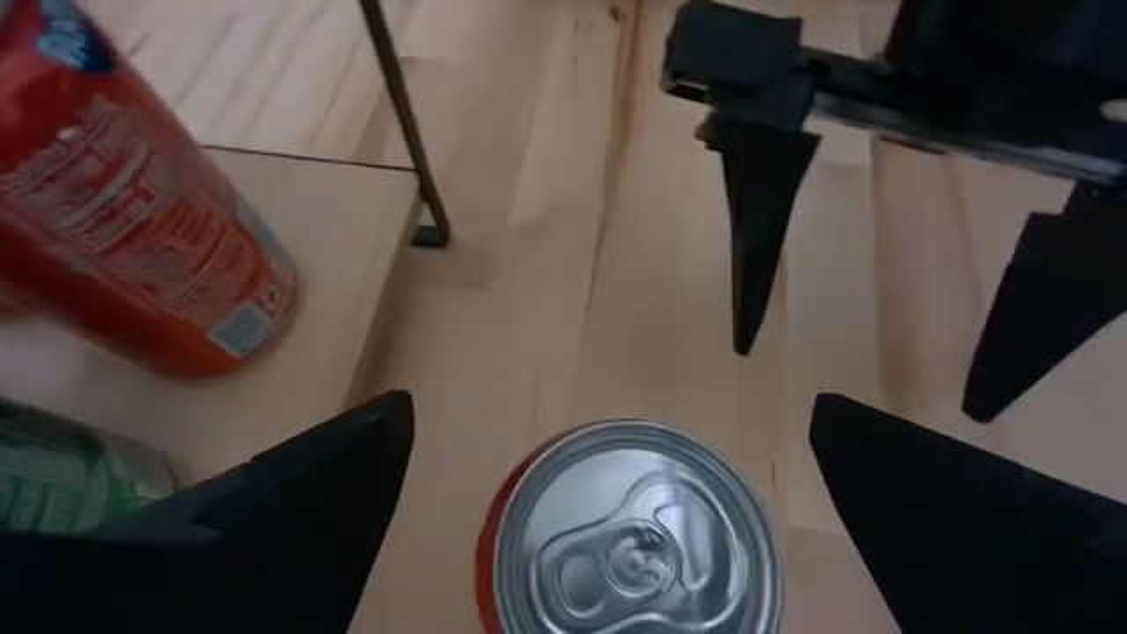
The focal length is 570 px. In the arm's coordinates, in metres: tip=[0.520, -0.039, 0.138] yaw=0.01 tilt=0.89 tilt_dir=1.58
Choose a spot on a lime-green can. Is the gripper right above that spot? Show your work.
Lime-green can: pixel (83, 476)
Where the gripper would land: (597, 544)
Offset right in the image ≈ -0.138 m
Offset up in the image ≈ 0.001 m
Image right, in the arm's axes = (cos(yaw), sin(yaw)) = (cos(0.01), sin(0.01)) = (1.000, 0.010)
Image up, in the arm's axes = (-sin(yaw), cos(yaw)) = (-0.010, 1.000)
Move = offset right · image right + offset up · image up = -0.138 · (1.000, 0.010) + 0.001 · (-0.010, 1.000) = (-0.138, 0.000) m
New position = tip + move = (0.520, -0.039) + (-0.138, 0.000) = (0.382, -0.039) m
Length of the move = √((-0.138)² + 0.000²) = 0.138 m
Lined up (within 0.02 m)? 0.138 ≥ 0.02, so no
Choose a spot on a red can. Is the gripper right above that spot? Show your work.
Red can: pixel (143, 254)
Where the gripper would land: (597, 544)
Offset right in the image ≈ -0.122 m
Offset up in the image ≈ 0.052 m
Image right, in the arm's axes = (cos(yaw), sin(yaw)) = (cos(0.01), sin(0.01)) = (1.000, 0.010)
Image up, in the arm's axes = (-sin(yaw), cos(yaw)) = (-0.010, 1.000)
Move = offset right · image right + offset up · image up = -0.122 · (1.000, 0.010) + 0.052 · (-0.010, 1.000) = (-0.123, 0.051) m
New position = tip + move = (0.520, -0.039) + (-0.123, 0.051) = (0.397, 0.012) m
Length of the move = √((-0.123)² + 0.051²) = 0.133 m
Lined up (within 0.02 m)? 0.133 ≥ 0.02, so no
